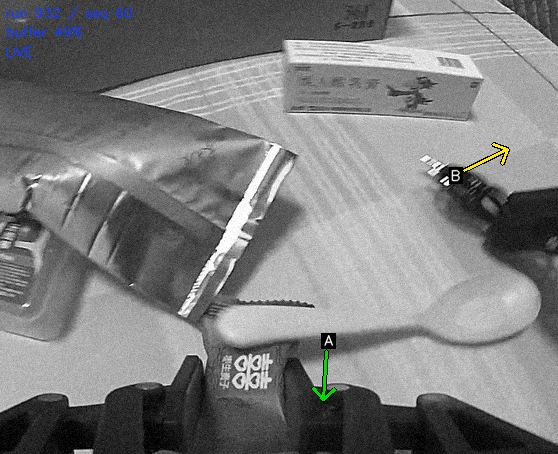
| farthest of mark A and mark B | Mark B. |
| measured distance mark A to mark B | 0.243 meters. |
